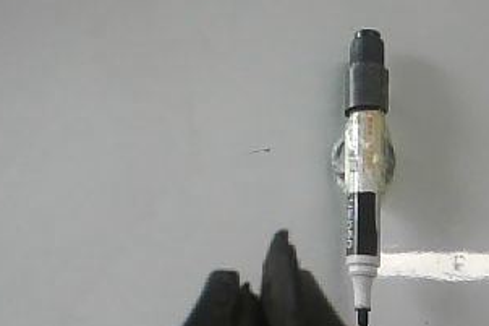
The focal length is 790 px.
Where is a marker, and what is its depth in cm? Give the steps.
Location: (368, 153)
Endpoints: (369, 30), (369, 310)
Size in pixels = 310 - 30 = 280 px
Physical size ≈ 12.9 cm
Depth = focal length × physical size / size in pixels = 790 × 12.9 / 280 = 36.4 cm
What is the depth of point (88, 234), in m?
0.38
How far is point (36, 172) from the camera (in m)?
0.39
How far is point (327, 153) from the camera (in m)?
0.38
